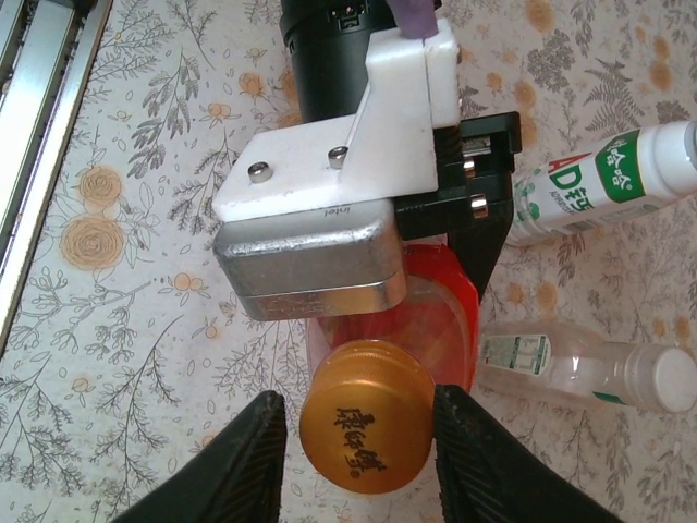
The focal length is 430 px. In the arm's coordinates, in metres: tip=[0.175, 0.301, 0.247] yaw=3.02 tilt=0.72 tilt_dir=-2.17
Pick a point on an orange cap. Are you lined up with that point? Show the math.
Orange cap: pixel (365, 418)
Where the gripper would land if lowered vertically: (359, 407)
Gap right in the image ≈ -0.001 m
Gap up in the image ≈ -0.001 m
Image right, in the arm's axes = (cos(yaw), sin(yaw)) = (cos(3.02), sin(3.02)) = (-0.993, 0.121)
Image up, in the arm's axes = (-sin(yaw), cos(yaw)) = (-0.121, -0.993)
Move = gap right × image right + gap up × image up = -0.001 × (-0.993, 0.121) + (-0.001) × (-0.121, -0.993) = (0.001, 0.001) m
Goal = tip + move = (0.175, 0.301) + (0.001, 0.001) = (0.176, 0.302) m
Distance to move = √(0.001² + 0.001²) = 0.001 m
Lined up (within 0.02 m)? 0.001 < 0.02, so yes
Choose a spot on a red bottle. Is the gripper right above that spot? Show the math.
Red bottle: pixel (435, 316)
Where the gripper would land if lowered vertically: (359, 407)
Gap right in the image ≈ 0.033 m
Gap up in the image ≈ 0.021 m
Image right, in the arm's axes = (cos(yaw), sin(yaw)) = (cos(3.02), sin(3.02)) = (-0.993, 0.121)
Image up, in the arm's axes = (-sin(yaw), cos(yaw)) = (-0.121, -0.993)
Move = gap right × image right + gap up × image up = 0.033 × (-0.993, 0.121) + 0.021 × (-0.121, -0.993) = (-0.035, -0.017) m
Goal = tip + move = (0.175, 0.301) + (-0.035, -0.017) = (0.140, 0.284) m
Distance to move = √((-0.035)² + (-0.017)²) = 0.039 m
Lined up (within 0.02 m)? 0.039 ≥ 0.02, so no
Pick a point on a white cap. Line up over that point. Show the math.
White cap: pixel (667, 378)
Where the gripper would land if lowered vertically: (359, 407)
Gap right in the image ≈ 0.223 m
Gap up in the image ≈ -0.013 m (measured parallel to the ground, though from here the point appears above the landing spot)
Image right, in the arm's axes = (cos(yaw), sin(yaw)) = (cos(3.02), sin(3.02)) = (-0.993, 0.121)
Image up, in the arm's axes = (-sin(yaw), cos(yaw)) = (-0.121, -0.993)
Move = gap right × image right + gap up × image up = 0.223 × (-0.993, 0.121) + (-0.013) × (-0.121, -0.993) = (-0.220, 0.040) m
Goal = tip + move = (0.175, 0.301) + (-0.220, 0.040) = (-0.045, 0.341) m
Distance to move = √((-0.220)² + 0.040²) = 0.224 m
Lined up to begin with (within 0.02 m)? 0.224 ≥ 0.02, so no
